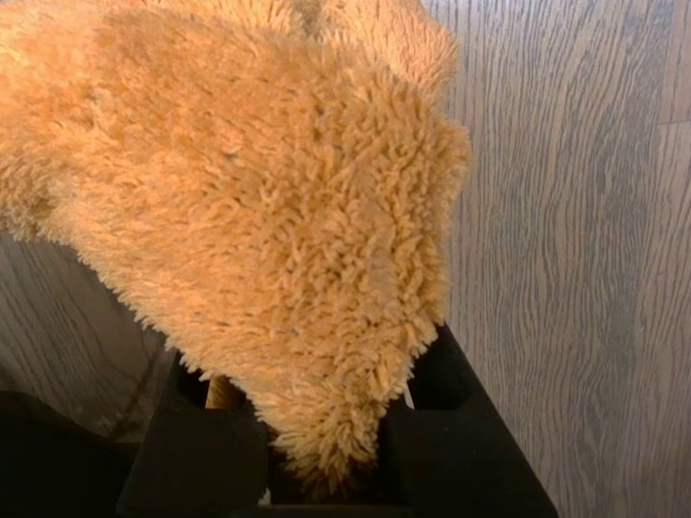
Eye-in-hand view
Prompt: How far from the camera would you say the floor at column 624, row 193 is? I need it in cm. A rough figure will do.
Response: 48

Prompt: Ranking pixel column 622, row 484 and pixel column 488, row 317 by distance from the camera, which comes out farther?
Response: pixel column 622, row 484

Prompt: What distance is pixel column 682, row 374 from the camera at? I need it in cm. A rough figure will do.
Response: 57

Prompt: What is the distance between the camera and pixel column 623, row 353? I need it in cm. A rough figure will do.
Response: 55

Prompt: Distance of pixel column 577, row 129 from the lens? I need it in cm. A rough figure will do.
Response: 44

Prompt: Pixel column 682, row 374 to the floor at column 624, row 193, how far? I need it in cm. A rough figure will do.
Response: 20

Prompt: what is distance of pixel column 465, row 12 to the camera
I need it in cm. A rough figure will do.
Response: 40

